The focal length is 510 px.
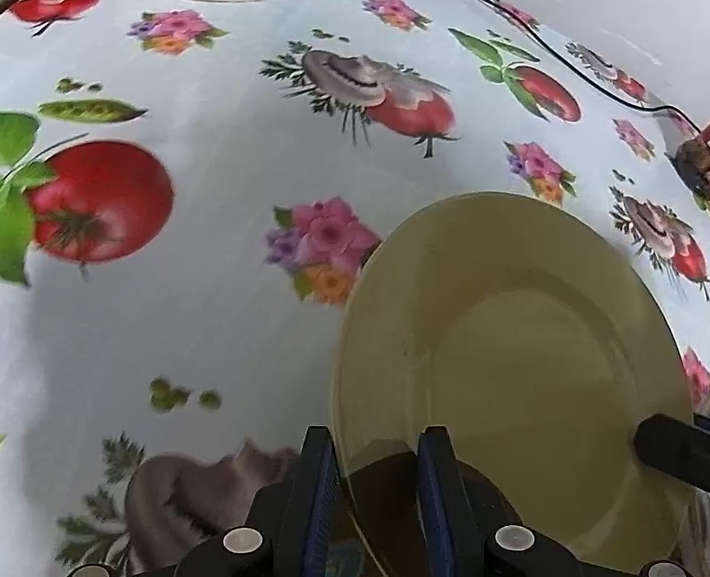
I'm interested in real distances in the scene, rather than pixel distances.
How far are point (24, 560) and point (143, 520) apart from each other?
4.6cm

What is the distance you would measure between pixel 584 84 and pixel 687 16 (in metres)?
0.269

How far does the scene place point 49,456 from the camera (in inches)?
5.53

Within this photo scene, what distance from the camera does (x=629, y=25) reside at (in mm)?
523

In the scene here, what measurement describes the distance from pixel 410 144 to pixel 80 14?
0.733ft

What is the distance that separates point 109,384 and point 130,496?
0.040 m

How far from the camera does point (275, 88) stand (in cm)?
26.3

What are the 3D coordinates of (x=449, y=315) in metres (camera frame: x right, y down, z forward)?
(0.029, 0.008, 0.153)

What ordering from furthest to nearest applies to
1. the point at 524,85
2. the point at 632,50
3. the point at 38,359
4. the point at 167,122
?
1. the point at 632,50
2. the point at 524,85
3. the point at 167,122
4. the point at 38,359

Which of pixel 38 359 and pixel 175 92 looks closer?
pixel 38 359

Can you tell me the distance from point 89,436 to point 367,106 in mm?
224

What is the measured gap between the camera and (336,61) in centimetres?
29.4

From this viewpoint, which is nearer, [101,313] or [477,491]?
[477,491]

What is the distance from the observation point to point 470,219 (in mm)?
162

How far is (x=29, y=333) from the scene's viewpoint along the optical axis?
15.7cm

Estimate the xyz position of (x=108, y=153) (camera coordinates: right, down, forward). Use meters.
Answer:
(-0.112, -0.062, 0.206)

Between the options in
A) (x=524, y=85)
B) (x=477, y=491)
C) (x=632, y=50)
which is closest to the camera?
(x=477, y=491)

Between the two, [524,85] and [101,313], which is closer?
[101,313]

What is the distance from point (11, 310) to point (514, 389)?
0.182m

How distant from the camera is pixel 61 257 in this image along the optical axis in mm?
175

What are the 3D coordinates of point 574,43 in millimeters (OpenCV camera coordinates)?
(235, -270, 468)

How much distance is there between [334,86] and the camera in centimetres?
28.0

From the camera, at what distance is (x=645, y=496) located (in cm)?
14.6
